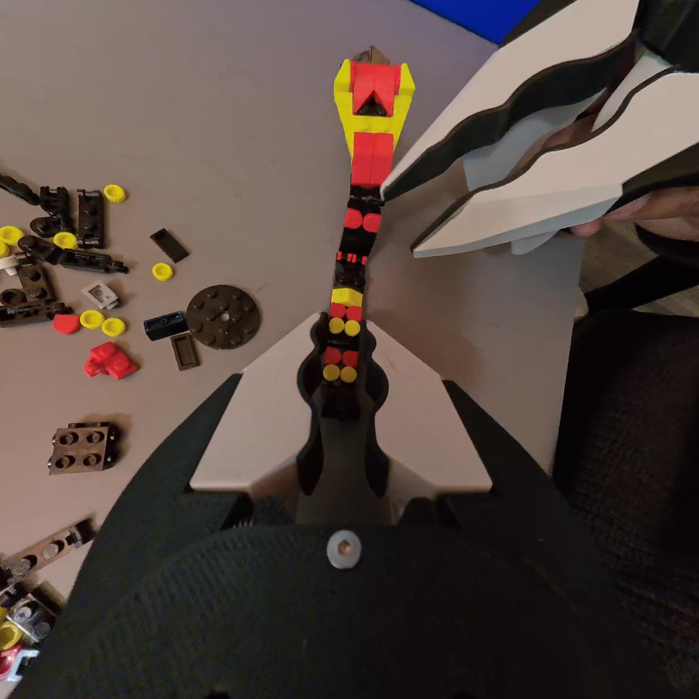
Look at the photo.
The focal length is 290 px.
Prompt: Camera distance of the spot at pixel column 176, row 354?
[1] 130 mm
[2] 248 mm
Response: 1

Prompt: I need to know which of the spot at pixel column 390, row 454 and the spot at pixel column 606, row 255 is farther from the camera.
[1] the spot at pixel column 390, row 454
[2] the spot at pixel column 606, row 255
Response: 2

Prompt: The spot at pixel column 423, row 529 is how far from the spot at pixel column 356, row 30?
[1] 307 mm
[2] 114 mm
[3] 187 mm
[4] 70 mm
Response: 1

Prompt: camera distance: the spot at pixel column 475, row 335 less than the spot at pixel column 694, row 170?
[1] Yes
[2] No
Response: 2

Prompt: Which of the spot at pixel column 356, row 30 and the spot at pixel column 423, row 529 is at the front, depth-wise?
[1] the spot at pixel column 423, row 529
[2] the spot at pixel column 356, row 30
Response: 1

